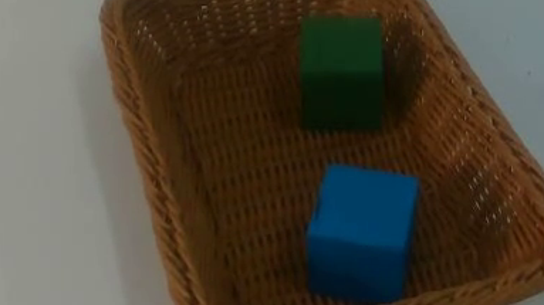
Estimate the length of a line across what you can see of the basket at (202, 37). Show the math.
Real size ≈ 19.4 cm
Edges: (146, 195), (490, 100)
Size in the image = sqrt((490 - 146)^2 + (195 - 100)^2) = 357 px
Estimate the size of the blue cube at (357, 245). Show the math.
Real size ≈ 6.9 cm
Edges: (349, 300), (369, 171)
Size in the image = sqrt((369 - 349)^2 + (300 - 171)^2) = 131 px
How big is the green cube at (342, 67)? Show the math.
Real size ≈ 6.7 cm
Edges: (342, 17), (342, 128)
Size in the image = 128 - 17 = 111 px
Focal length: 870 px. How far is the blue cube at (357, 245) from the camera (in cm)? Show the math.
Distance from the camera = focal length * real size / size in the image = 870 * 6.9 / 131 = 45.8 cm
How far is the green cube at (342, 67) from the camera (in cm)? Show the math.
Distance from the camera = focal length * real size / size in the image = 870 * 6.7 / 111 = 52.5 cm
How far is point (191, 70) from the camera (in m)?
0.573
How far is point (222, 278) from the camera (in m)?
0.457
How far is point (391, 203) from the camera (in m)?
0.438
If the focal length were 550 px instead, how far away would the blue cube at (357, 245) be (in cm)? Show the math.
Distance from the camera = focal length * real size / size in the image = 550 * 6.9 / 131 = 29.0 cm
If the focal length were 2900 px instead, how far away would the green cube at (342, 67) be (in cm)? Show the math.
Distance from the camera = focal length * real size / size in the image = 2900 * 6.7 / 111 = 175.0 cm
